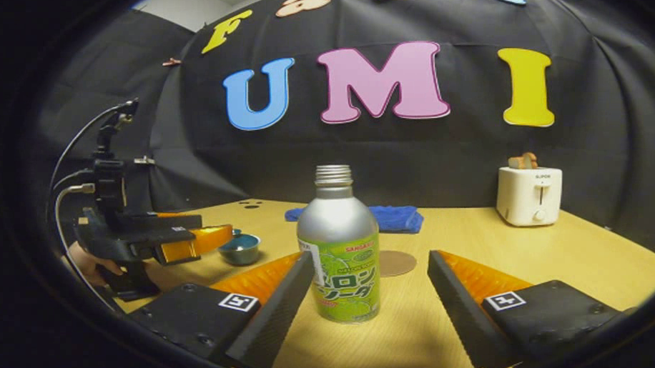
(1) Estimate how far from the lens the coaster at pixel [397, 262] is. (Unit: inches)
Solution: It's 13.6 inches away.
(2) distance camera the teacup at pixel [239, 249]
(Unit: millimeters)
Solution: It's roughly 334 millimeters from the lens.
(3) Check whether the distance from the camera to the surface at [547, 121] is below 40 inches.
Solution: yes
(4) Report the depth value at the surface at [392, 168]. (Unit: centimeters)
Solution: It's 64.9 centimeters away.
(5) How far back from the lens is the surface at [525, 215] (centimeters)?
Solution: Around 36.8 centimeters.
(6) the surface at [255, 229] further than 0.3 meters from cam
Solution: yes
